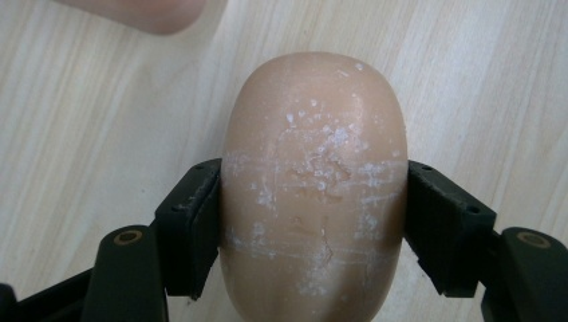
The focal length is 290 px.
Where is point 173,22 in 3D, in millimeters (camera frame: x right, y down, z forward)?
(-47, -60, 125)

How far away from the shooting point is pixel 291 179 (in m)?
0.072

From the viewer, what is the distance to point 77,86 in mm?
134

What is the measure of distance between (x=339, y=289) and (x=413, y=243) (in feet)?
0.092

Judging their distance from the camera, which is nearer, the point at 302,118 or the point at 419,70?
the point at 302,118

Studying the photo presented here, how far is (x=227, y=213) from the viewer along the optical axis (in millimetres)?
80

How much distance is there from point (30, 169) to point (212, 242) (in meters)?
0.114

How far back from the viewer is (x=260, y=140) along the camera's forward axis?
7.4cm

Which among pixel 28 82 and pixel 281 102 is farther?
pixel 28 82

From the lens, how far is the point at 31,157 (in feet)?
0.441

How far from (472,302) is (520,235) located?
0.289 feet

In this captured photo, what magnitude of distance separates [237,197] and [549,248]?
0.233 ft

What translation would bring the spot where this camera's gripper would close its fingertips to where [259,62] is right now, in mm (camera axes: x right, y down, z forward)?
(-21, -52, 21)

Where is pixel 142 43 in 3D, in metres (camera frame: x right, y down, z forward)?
(-0.065, -0.054, 0.134)

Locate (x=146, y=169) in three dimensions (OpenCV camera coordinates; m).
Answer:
(-0.063, 0.004, 0.134)

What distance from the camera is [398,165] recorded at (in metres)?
0.078

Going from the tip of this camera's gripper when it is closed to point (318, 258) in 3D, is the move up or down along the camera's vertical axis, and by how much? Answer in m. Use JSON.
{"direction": "down", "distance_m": 0.018}

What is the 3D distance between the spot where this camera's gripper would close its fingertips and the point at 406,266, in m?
0.066

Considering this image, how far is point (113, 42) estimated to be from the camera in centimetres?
13.4

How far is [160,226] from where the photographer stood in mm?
67

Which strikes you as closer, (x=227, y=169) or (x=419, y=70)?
(x=227, y=169)

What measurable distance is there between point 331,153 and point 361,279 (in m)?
0.033

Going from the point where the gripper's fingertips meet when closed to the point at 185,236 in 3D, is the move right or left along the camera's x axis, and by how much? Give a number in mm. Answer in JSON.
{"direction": "left", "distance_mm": 33}

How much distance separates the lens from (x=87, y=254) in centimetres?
13.4
